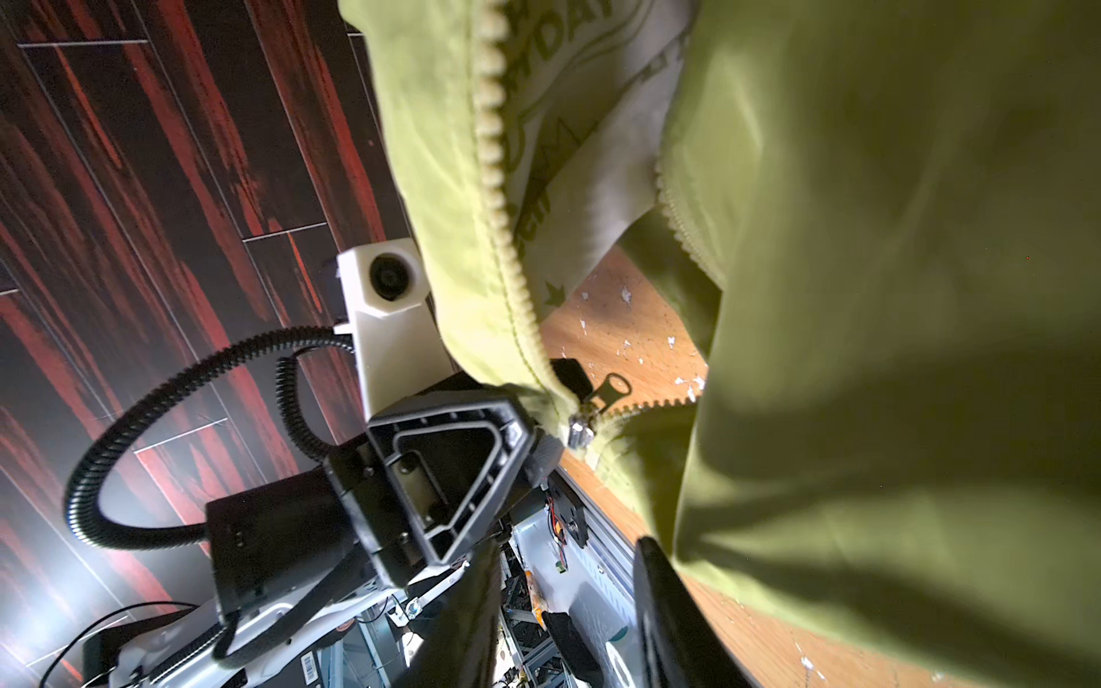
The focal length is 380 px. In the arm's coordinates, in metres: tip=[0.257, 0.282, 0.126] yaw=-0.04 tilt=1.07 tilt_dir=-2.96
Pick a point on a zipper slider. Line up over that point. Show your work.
Zipper slider: pixel (580, 430)
Going straight down, the gripper lands at: (679, 482)
Error right in the picture ≈ -0.033 m
Error up in the picture ≈ -0.004 m
Picture right, in the arm's axes = (cos(yaw), sin(yaw)) = (cos(-0.04), sin(-0.04)) = (0.999, -0.040)
Picture up, in the arm's axes = (-sin(yaw), cos(yaw)) = (0.040, 0.999)
Move = error right * picture right + error up * picture up = -0.033 * (0.999, -0.040) + (-0.004) * (0.040, 0.999) = (-0.033, -0.003) m
Goal = tip + move = (0.257, 0.282) + (-0.033, -0.003) = (0.224, 0.279) m
Length of the move = sqrt((-0.033)^2 + (-0.003)^2) = 0.033 m
Lined up to begin with (within 0.02 m)? 0.033 >= 0.02, so no
